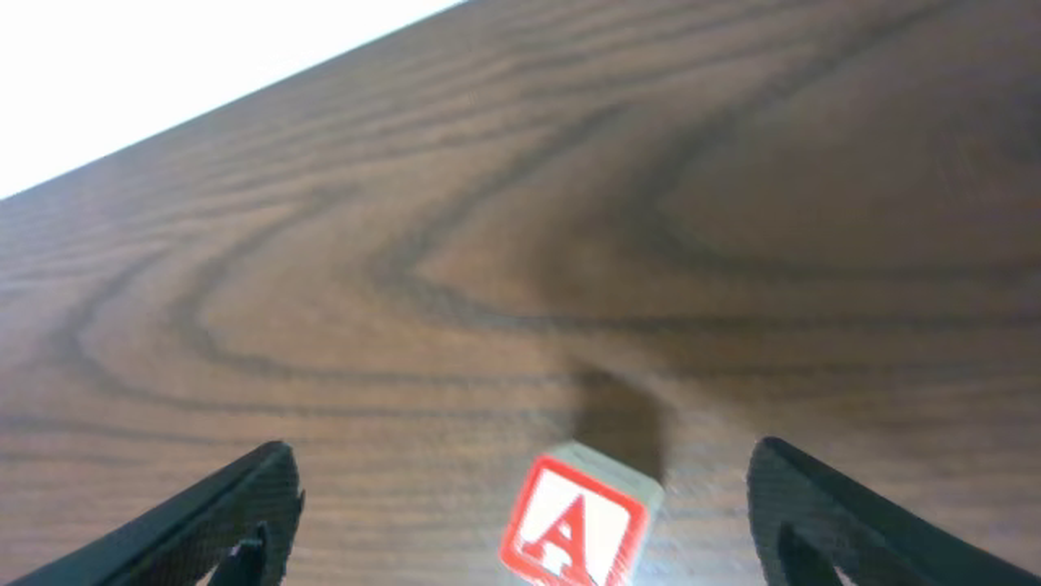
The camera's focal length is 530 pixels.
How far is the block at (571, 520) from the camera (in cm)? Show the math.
Physical span: about 3.1 cm
Endpoints: (520, 497), (640, 551)
Span in pixels = sqrt((640 - 520)^2 + (551 - 497)^2) = 132 px
Depth = focal length * physical span / span in pixels = 530 * 3.1 / 132 = 12.4 cm
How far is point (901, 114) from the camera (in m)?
0.14
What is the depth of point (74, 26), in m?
0.21
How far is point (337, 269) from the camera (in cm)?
20.9
